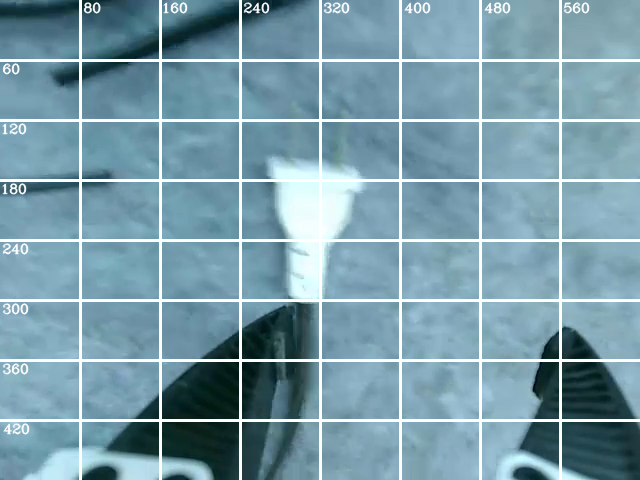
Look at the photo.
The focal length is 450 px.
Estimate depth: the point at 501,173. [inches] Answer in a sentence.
That's 4.9 in.
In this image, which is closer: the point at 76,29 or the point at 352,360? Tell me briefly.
Closer: the point at 76,29
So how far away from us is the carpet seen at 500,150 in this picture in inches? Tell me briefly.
4.8 in.
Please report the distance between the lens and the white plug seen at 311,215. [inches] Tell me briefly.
Roughly 5.0 in from the viewpoint.
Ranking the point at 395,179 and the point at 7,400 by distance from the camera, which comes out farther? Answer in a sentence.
That would be the point at 7,400.
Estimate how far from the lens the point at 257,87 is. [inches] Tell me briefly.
About 4.5 in.
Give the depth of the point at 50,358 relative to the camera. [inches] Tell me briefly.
Estimated at 5.8 in.
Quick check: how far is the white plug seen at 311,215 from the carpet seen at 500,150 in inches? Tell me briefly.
Roughly 2.1 in.
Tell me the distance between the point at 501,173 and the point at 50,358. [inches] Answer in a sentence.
My estimate is 5.9 in.
